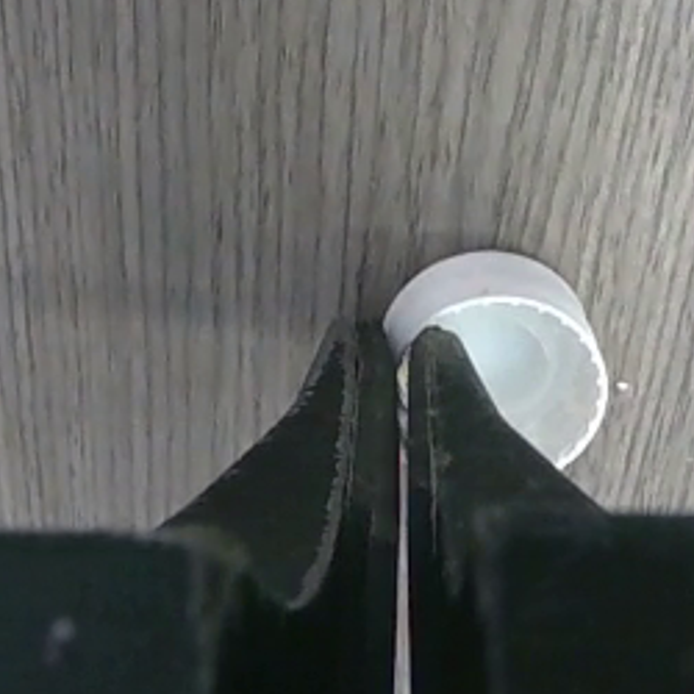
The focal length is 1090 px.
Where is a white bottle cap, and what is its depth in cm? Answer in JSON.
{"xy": [514, 315], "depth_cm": 14.7}
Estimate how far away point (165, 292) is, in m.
0.150
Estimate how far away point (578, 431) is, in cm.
14.9
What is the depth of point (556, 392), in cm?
14.9
